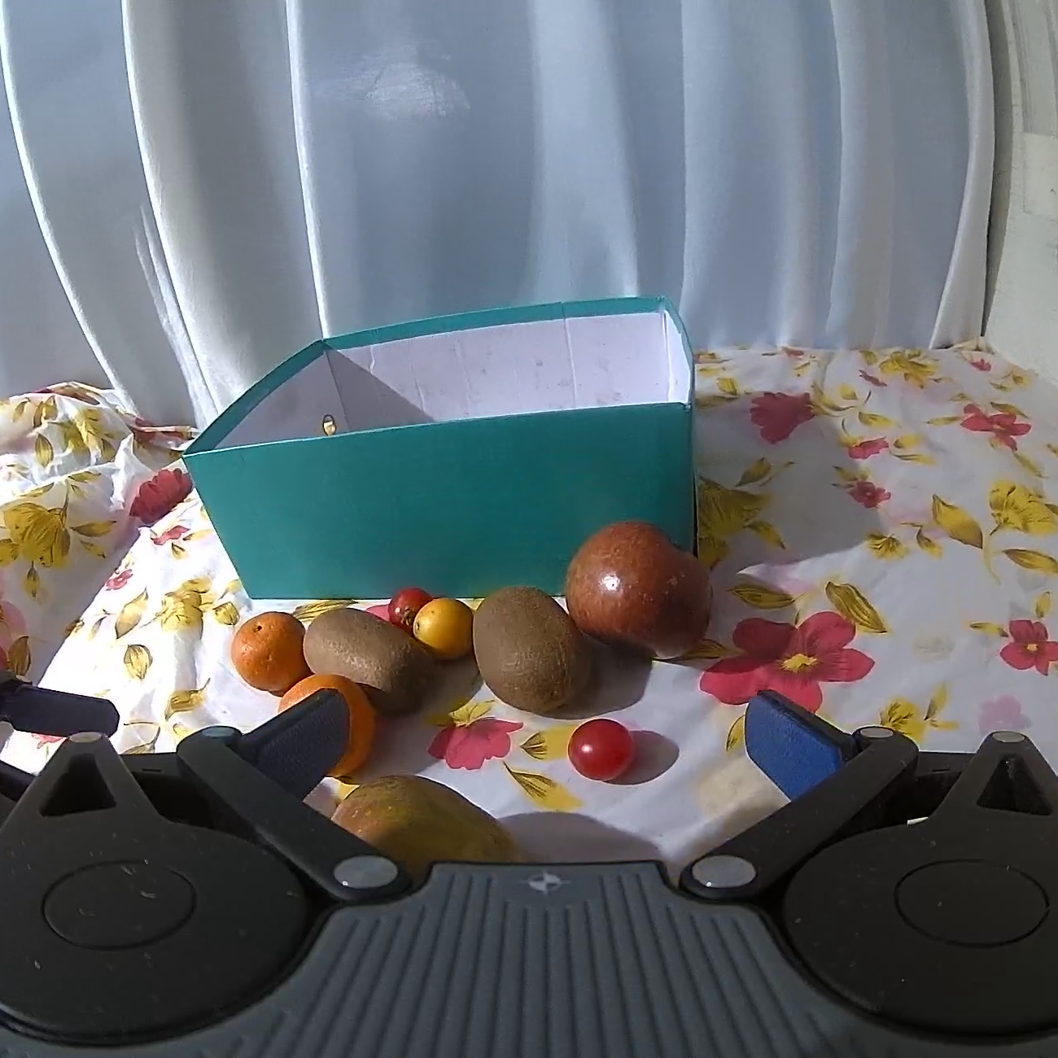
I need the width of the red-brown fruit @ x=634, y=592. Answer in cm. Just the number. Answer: 6.6
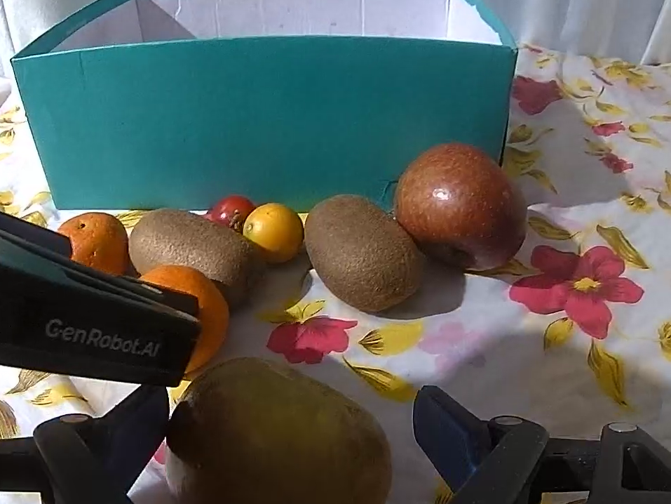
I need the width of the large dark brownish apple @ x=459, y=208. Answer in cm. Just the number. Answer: 6.6
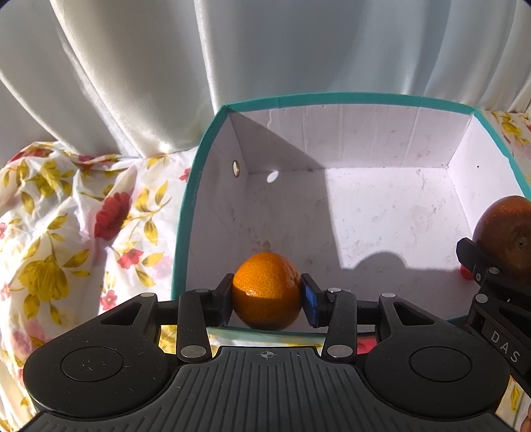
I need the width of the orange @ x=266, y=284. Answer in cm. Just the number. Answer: 3.5
